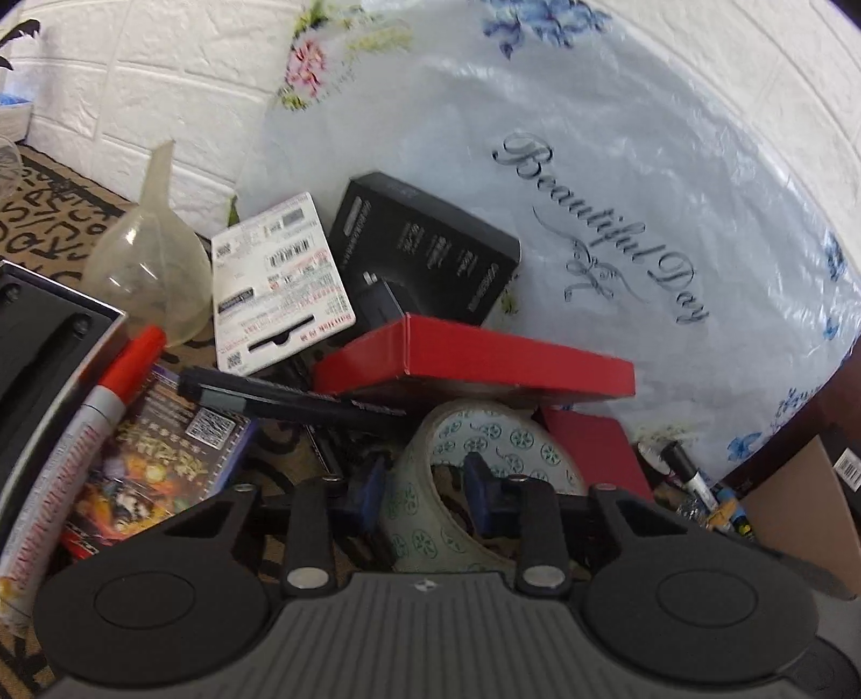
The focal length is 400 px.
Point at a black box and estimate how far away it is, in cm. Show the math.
Position in the image: (393, 232)
Edge pixels: (335, 220), (498, 295)
Size in pixels = √((498 - 335)² + (295 - 220)²) = 179 px
Physical size ≈ 9.9 cm
Distance from the camera = focal length × physical size / size in pixels = 400 × 9.9 / 179 = 22.1 cm
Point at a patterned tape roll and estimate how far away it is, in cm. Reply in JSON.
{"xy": [429, 542], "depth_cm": 13.2}
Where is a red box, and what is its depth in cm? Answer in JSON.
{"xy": [420, 360], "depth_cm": 12.2}
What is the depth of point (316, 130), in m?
0.21
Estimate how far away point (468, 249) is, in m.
0.20
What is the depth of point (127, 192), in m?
0.27
